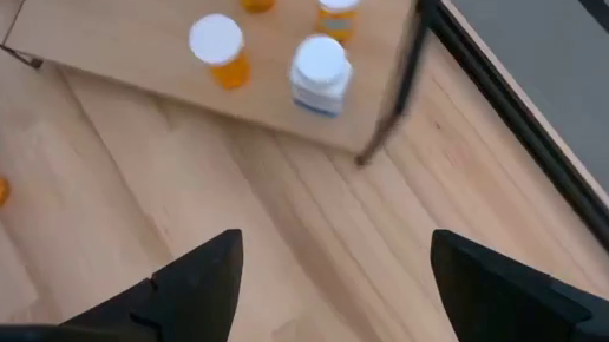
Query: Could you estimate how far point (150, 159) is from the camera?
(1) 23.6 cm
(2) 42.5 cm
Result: 2
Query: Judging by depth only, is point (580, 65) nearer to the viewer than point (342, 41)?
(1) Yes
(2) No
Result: 2
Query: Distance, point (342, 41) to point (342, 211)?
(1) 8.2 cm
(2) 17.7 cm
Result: 2
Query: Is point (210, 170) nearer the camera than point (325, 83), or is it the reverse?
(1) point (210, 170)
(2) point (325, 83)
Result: 2
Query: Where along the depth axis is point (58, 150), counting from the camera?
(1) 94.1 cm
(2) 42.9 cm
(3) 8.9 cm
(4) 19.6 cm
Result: 2
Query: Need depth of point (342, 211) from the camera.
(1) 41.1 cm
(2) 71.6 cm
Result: 1
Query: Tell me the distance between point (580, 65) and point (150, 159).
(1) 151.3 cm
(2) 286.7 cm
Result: 1
